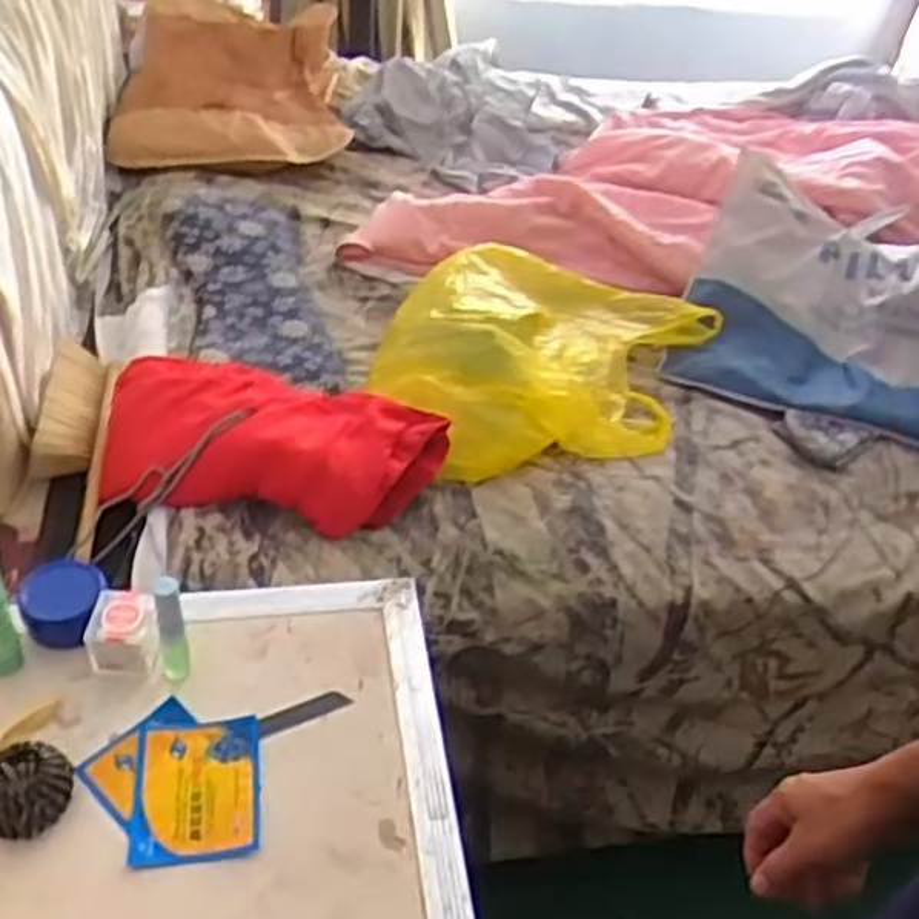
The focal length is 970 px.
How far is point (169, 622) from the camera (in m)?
0.737
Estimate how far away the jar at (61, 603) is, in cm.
78.9
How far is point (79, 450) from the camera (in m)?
1.090
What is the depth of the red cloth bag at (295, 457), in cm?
109.0
